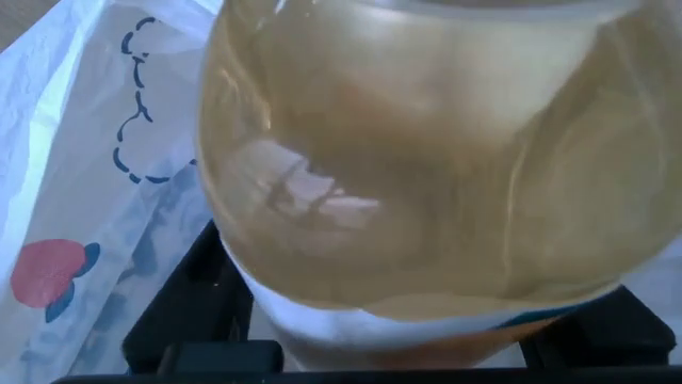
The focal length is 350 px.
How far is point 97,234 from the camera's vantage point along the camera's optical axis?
13.2cm

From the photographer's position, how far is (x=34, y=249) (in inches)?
4.57

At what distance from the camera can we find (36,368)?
11.9 centimetres

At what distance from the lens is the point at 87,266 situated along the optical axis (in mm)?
130

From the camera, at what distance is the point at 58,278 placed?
12.3cm

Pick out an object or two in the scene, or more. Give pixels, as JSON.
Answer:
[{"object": "bottle", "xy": [426, 159]}]

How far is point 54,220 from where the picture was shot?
0.390 ft

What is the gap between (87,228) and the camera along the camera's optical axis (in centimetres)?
12.9

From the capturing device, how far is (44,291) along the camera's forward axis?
0.12m

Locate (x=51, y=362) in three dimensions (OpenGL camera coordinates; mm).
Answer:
(-101, -60, -121)
